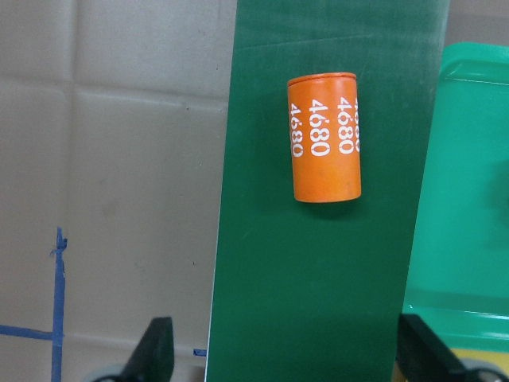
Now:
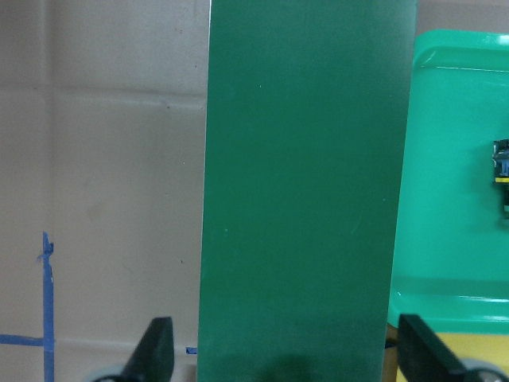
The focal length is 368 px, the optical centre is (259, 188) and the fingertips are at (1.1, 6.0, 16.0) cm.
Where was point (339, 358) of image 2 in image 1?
[347, 362]
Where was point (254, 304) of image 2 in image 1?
[266, 308]
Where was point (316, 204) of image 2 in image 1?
[333, 210]
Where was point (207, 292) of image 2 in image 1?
[220, 296]
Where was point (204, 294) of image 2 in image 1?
[217, 297]
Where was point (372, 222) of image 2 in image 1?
[390, 231]
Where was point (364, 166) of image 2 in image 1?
[384, 174]
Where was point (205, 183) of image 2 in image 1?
[223, 187]
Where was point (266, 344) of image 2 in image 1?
[274, 347]
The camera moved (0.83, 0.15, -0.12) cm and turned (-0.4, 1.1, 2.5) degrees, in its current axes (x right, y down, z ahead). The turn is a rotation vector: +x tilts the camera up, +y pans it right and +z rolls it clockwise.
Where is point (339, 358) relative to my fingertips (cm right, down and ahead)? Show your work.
Same point in image 1: (347, 362)
Lens distortion: small, but the point shifts too little to triangulate reliably
Estimated depth ≈ 29.2 cm
Right of the camera = (x - centre x) · depth / focal length = (339 - 259) · 29.2 / 368 = 6.3 cm
Down from the camera = (y - centre y) · depth / focal length = (358 - 188) · 29.2 / 368 = 13.5 cm
Offset = (right, down, depth) - fingertips = (6.3, 13.5, 29.2) - (1.1, 6.0, 16.0) = (5.2, 7.5, 13.2) cm
Between the fingers? no
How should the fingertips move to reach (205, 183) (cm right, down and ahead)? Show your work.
Same point in image 1: (223, 187)
Lens distortion: small
Corrected for the turn = (223, 187) rotated by (0.4, -1.1, -2.5) degrees = (216, 186)
Parallax in x = 216 - 205 = 11 px
Pixels from centre = 216 - 259 = -43 px
Depth = (focal length · move right - pixels from centre · move ahead) / parallax = (368 · 0.83 - (-43) · (-0.12)) / 11 = (305.44 - 5.16) / 11 = 300.28 / 11 = 27.3 cm
Right of the camera = (x - centre x) · depth / focal length = (205 - 259) · 27.3 / 368 = -4.0 cm
Down from the camera = (y - centre y) · depth / focal length = (183 - 188) · 27.3 / 368 = -0.4 cm
Offset = (right, down, depth) - fingertips = (-4.0, -0.4, 27.3) - (1.1, 6.0, 16.0) = (-5.1, -6.4, 11.3) cm
Between the fingers? no
